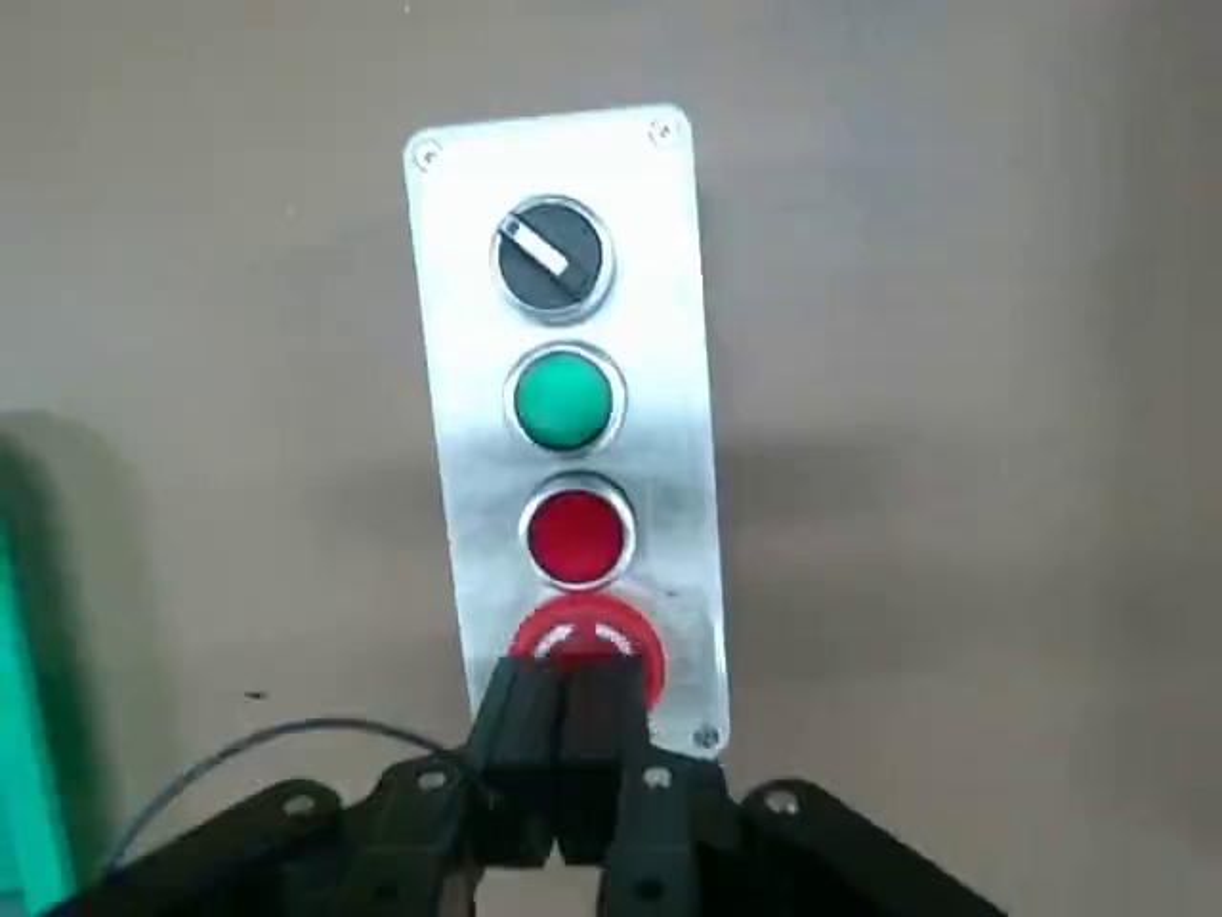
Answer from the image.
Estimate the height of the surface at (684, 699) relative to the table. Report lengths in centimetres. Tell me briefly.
The surface at (684, 699) is 7.0 centimeters above the table.
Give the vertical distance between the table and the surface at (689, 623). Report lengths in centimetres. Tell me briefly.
Measured up from the table, the surface at (689, 623) is at 7.0 centimeters.
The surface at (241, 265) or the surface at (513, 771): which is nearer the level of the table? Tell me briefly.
Of the surface at (241, 265) and the surface at (513, 771), the surface at (241, 265) is lower.
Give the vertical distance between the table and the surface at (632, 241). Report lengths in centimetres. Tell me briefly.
Measured up from the table, the surface at (632, 241) is at 6.9 centimeters.
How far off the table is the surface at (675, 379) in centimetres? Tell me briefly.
The surface at (675, 379) is 6.9 centimeters above the table.
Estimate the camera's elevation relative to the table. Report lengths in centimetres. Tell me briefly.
The lens's height over the table is 25.3 centimeters.
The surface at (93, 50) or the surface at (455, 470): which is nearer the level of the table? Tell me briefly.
The one that's lower is the surface at (93, 50).
